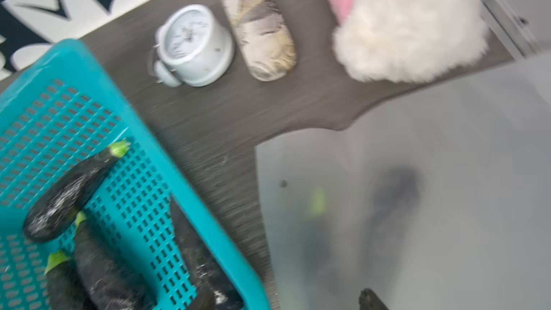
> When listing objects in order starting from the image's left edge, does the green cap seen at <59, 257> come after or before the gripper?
before
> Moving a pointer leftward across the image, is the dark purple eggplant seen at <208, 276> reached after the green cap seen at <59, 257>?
no
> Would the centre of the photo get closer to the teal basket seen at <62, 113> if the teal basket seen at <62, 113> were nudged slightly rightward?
yes
